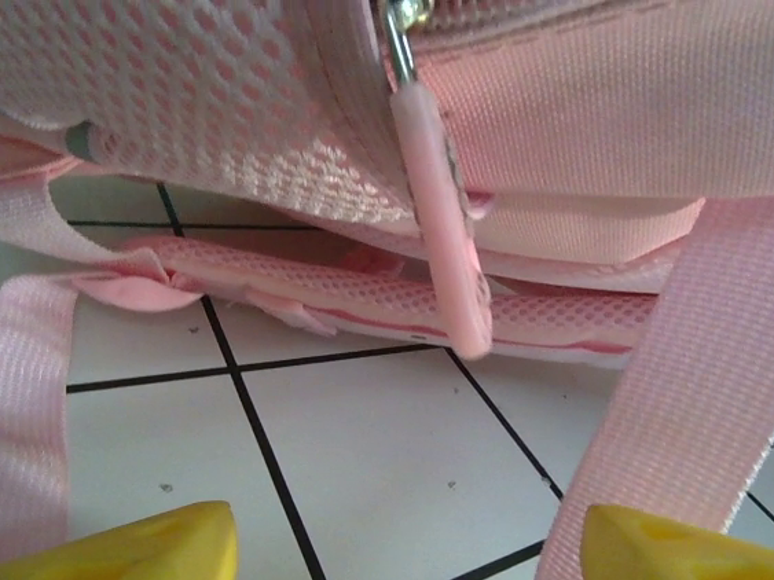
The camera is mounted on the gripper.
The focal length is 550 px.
Q: In the wrist view, how should the gripper be shifted to sit in line with the woven pink strap near [754, 351]?
A: Just 58 mm right and 30 mm up.
Q: In the wrist view, how should the gripper be shifted to sit in line with the backpack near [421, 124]?
A: Just 2 mm right and 65 mm up.
Q: how far do the fingers have to go forward to get to the woven pink strap near [754, 351]
A: Roughly 11 mm ahead of the tips.
